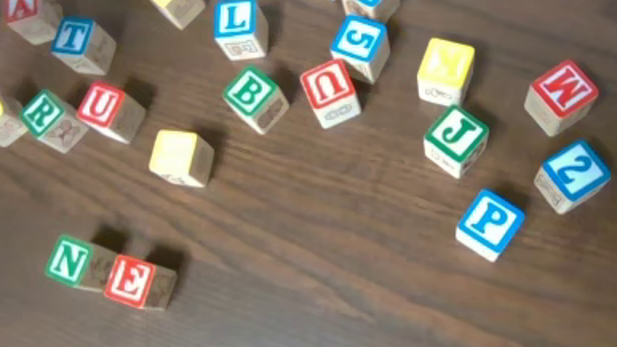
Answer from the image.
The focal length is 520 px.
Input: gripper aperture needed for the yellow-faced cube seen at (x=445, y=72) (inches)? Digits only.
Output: 1.2
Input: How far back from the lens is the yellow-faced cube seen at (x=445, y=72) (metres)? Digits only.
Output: 0.333
